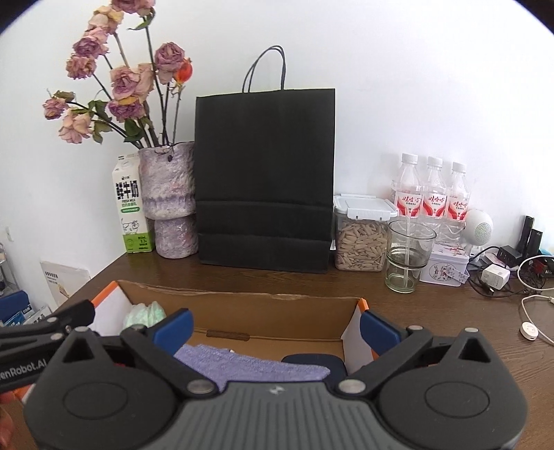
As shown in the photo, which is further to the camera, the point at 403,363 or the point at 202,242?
the point at 202,242

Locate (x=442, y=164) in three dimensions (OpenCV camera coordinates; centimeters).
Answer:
(35.0, -18.2, 44.4)

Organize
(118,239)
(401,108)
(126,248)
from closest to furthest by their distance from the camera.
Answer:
(401,108)
(126,248)
(118,239)

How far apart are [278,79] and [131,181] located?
14.96 inches

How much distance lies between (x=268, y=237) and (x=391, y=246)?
0.220 meters

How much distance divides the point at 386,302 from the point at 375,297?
0.070 ft

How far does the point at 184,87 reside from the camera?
46.7cm

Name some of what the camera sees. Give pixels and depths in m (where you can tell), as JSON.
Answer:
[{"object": "purple cloth", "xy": [252, 367]}, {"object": "open cardboard box", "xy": [242, 305], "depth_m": 0.300}]

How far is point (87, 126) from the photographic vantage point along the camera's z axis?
0.343m

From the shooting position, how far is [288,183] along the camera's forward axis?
423 millimetres

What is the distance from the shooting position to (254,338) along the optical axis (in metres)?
0.318

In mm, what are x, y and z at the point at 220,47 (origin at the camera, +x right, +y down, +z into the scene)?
(-124, -438, 420)

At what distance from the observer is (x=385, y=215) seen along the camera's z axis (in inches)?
16.23

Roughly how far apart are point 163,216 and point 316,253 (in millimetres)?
304

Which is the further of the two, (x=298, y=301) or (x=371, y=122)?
(x=371, y=122)

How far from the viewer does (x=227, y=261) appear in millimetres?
499

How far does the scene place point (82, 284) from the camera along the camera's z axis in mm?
795

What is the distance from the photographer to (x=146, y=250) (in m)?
0.555
